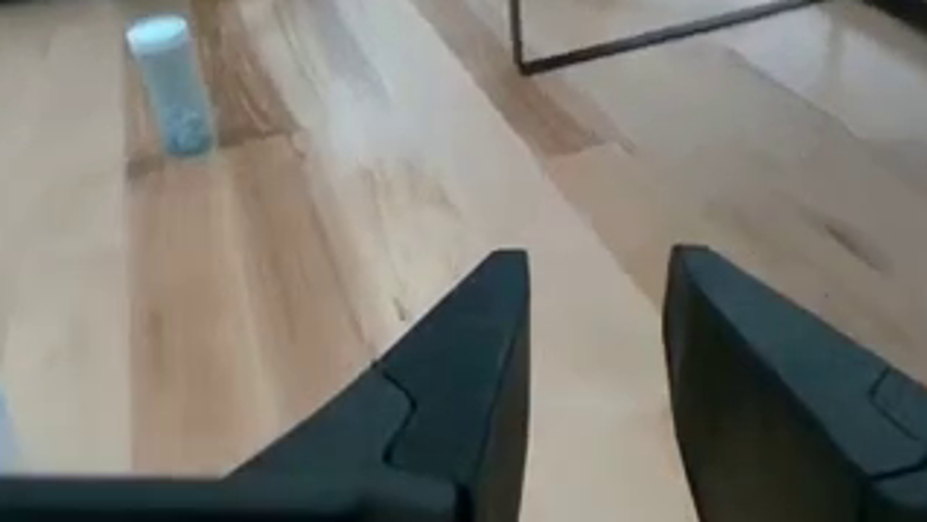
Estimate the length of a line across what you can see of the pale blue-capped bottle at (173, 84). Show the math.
Actual size ≈ 6.6 cm
Edge pixels: (152, 19), (196, 152)
Size in pixels = √((196 − 152)² + (152 − 19)²) = 140 px
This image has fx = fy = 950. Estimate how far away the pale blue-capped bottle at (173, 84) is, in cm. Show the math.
Depth = focal length × actual size ÷ size in pixels = 950 × 6.6 ÷ 140 = 44.8 cm
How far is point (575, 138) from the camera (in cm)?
43.2
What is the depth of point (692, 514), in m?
0.252
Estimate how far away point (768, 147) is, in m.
0.412
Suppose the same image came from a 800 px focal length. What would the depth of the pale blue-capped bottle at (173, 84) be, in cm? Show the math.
Depth = focal length × actual size ÷ size in pixels = 800 × 6.6 ÷ 140 = 37.7 cm
